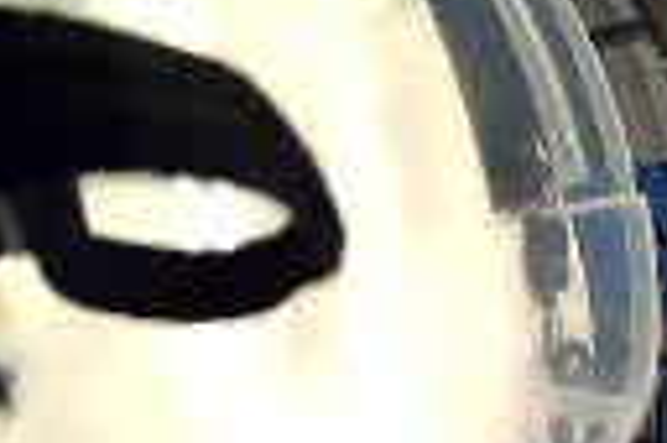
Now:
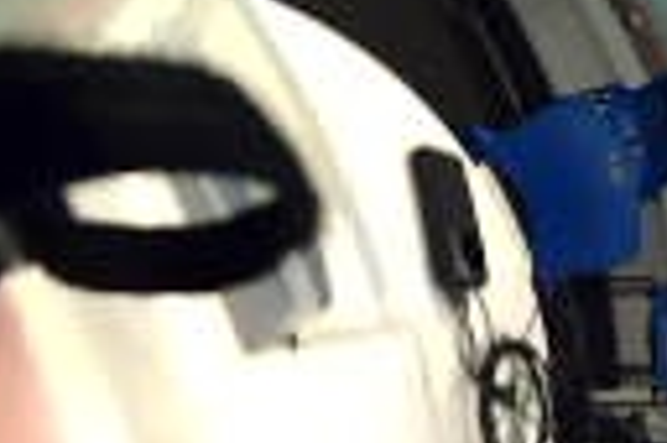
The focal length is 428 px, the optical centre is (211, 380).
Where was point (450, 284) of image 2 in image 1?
[538, 280]
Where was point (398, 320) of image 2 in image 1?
[503, 296]
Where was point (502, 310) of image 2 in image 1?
[572, 315]
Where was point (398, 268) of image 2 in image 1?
[506, 252]
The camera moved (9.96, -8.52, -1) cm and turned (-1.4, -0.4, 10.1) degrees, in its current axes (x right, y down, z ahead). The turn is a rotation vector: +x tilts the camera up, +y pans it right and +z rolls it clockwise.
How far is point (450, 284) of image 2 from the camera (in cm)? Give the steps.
In image 1: (538, 280)
Lens distortion: too large to triangulate
Depth by eye ≈ 35.7 cm
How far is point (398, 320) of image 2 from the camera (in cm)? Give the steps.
In image 1: (503, 296)
Lens distortion: too large to triangulate
Depth by eye ≈ 34.7 cm
